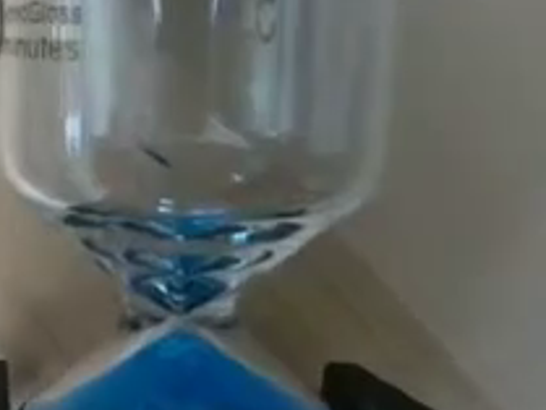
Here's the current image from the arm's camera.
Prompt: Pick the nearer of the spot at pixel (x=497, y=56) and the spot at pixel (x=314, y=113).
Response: The spot at pixel (x=314, y=113)

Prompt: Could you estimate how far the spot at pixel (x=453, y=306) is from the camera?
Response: 0.11m

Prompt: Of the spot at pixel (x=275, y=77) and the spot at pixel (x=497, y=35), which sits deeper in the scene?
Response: The spot at pixel (x=497, y=35)

